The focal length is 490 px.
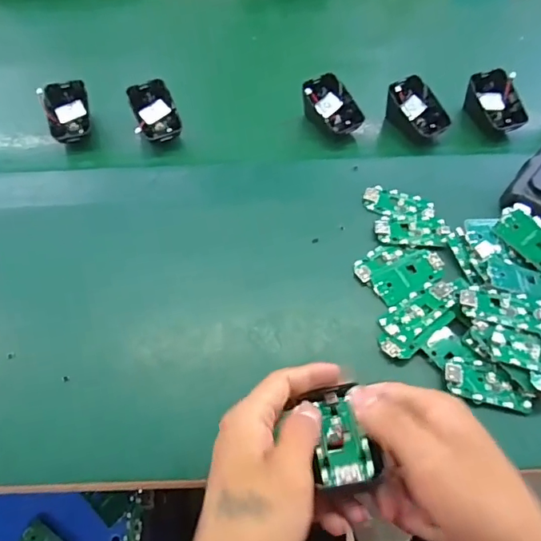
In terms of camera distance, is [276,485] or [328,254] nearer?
[276,485]

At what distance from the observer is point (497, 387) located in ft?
1.191

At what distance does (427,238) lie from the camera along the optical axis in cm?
43.3

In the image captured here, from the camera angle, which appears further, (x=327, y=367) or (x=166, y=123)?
(x=166, y=123)

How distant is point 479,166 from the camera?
479mm

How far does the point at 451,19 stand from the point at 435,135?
39.1 centimetres

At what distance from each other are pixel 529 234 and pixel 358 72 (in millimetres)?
464

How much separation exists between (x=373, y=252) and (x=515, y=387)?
151mm

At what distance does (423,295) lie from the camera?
15.84 inches

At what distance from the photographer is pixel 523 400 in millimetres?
361

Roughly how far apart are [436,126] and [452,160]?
49mm

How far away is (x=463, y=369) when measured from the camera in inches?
14.59

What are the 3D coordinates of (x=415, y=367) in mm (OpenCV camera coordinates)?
(112, 74, 378)

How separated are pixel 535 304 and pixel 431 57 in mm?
557

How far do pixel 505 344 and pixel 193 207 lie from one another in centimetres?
29.5

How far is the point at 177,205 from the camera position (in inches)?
18.51

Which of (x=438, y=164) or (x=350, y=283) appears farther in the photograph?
(x=438, y=164)

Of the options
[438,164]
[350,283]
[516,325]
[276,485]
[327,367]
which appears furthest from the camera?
[438,164]

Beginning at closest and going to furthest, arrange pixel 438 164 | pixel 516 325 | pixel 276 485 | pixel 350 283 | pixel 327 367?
pixel 276 485, pixel 327 367, pixel 516 325, pixel 350 283, pixel 438 164

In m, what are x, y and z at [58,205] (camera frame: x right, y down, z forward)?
(-0.202, -0.062, 0.461)

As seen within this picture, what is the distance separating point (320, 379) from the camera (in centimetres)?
31.0

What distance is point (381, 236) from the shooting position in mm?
435

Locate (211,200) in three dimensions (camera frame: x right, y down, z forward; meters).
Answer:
(-0.058, -0.068, 0.476)
